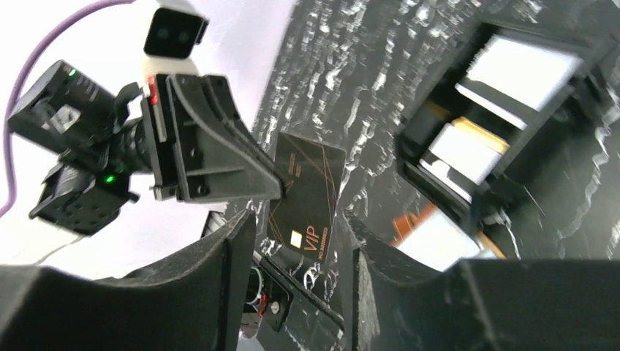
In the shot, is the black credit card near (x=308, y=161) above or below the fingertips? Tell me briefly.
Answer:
In the shot, the black credit card near (x=308, y=161) is above the fingertips.
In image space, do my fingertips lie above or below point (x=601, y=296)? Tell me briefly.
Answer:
In the camera image, the fingertips are above point (x=601, y=296).
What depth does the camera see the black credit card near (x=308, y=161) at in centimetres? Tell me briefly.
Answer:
Roughly 21.1 cm.
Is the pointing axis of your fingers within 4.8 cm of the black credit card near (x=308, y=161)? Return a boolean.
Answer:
true
